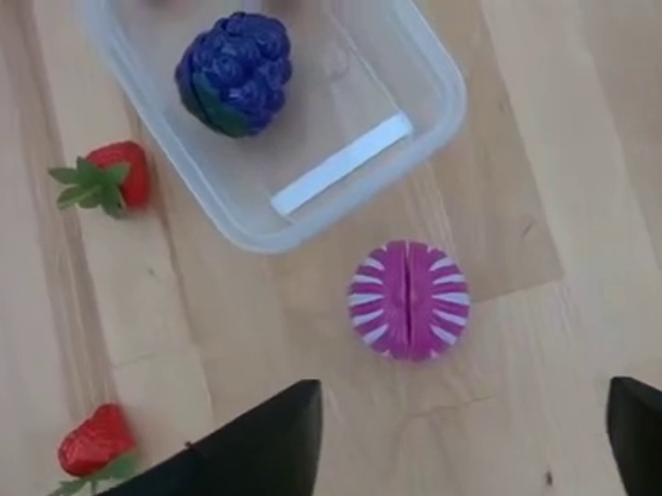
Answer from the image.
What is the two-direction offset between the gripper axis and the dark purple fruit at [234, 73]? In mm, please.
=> The sideways and vertical offset from the gripper's axis to the dark purple fruit at [234, 73] is 89 mm to the left and 68 mm up.
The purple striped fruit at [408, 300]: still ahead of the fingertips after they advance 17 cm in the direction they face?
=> no
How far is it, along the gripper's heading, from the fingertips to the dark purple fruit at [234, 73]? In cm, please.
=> 16.5 cm.
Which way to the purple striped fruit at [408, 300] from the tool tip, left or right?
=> Pretty sure it's left.
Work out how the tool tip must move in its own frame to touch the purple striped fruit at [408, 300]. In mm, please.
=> Shift 12 mm to the left, 23 mm down and 123 mm forward.
